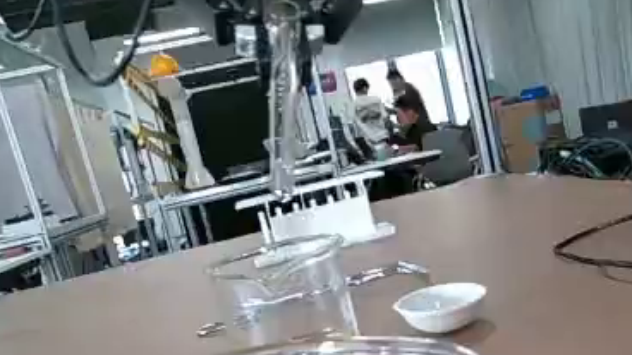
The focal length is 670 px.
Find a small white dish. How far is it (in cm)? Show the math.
Pixel: (438, 309)
Edges: (395, 308), (480, 308)
Size in the image = 480 − 395 = 85 px
True size ≈ 6.5 cm
Distance = focal length × true size / size in the image = 670 × 6.5 / 85 = 51.2 cm
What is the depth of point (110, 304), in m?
0.96
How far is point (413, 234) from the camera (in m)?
0.97
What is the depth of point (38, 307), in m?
1.09
